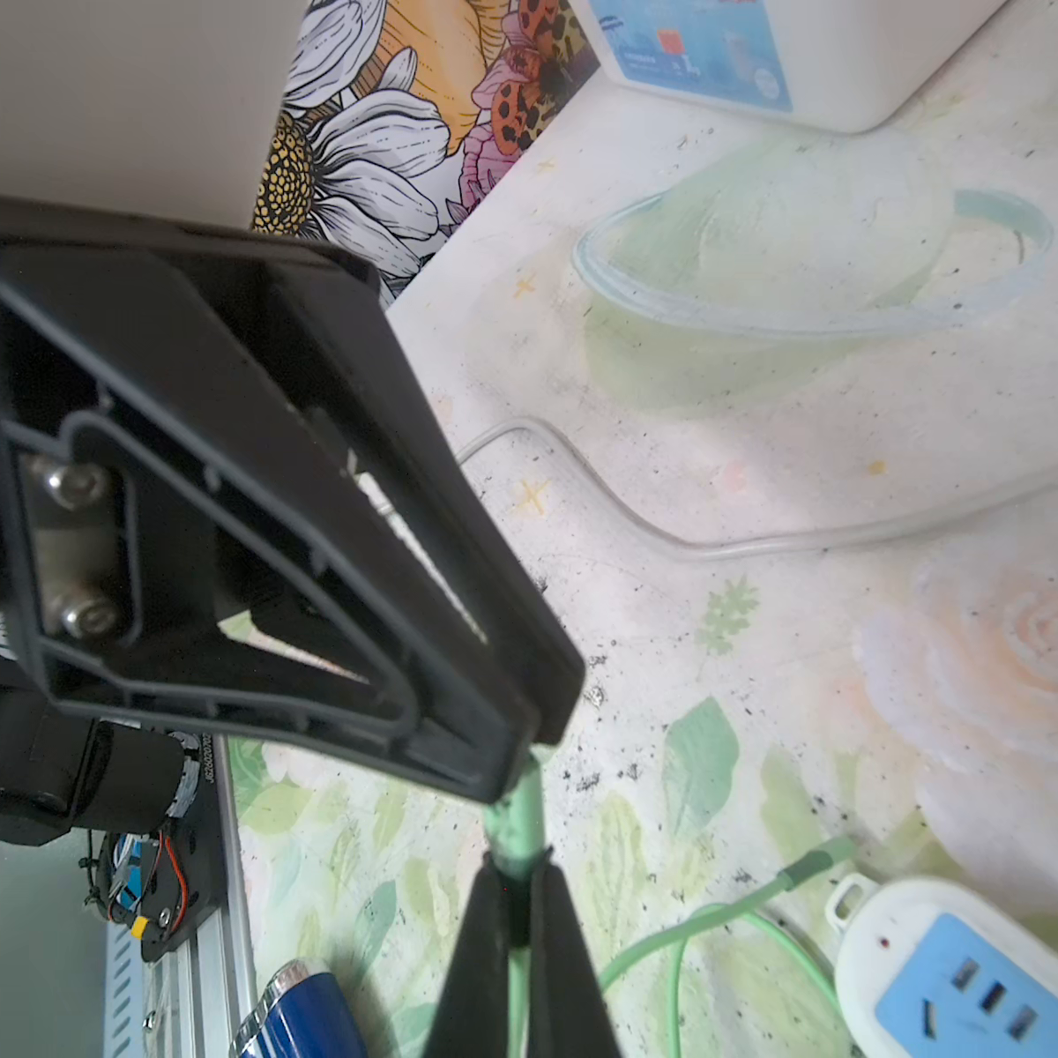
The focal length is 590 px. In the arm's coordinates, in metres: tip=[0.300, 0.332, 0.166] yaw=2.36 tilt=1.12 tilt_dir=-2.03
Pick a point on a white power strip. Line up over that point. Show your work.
White power strip: at (951, 982)
Going straight down, the gripper lands at: (770, 923)
Gap right in the picture ~ 0.050 m
Gap up in the picture ~ -0.014 m
Picture right, in the arm's axes = (cos(yaw), sin(yaw)) = (cos(2.36), sin(2.36)) = (-0.710, 0.704)
Picture up, in the arm's axes = (-sin(yaw), cos(yaw)) = (-0.704, -0.710)
Move = gap right * picture right + gap up * picture up = 0.050 * (-0.710, 0.704) + (-0.014) * (-0.704, -0.710) = (-0.026, 0.045) m
Target = tip + move = (0.300, 0.332) + (-0.026, 0.045) = (0.274, 0.377) m
Distance to move = sqrt((-0.026)**2 + 0.045**2) = 0.052 m
Lined up before the move (within 0.02 m)? 0.052 >= 0.02, so no
